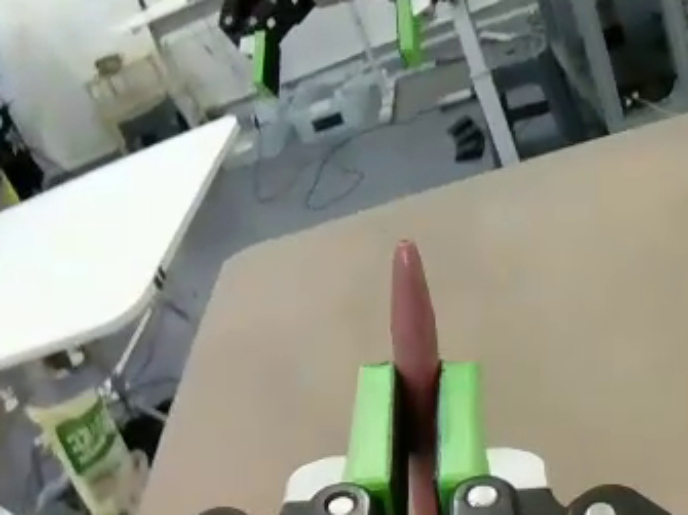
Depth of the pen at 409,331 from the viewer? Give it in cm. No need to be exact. Maybe 15 cm.
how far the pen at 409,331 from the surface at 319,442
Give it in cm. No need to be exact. roughly 44 cm
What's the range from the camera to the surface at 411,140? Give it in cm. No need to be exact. It's 330 cm away.
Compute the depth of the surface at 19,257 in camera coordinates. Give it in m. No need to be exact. Close to 1.21 m.
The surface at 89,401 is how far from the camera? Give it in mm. About 1814 mm from the camera.
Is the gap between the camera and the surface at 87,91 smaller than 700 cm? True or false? true
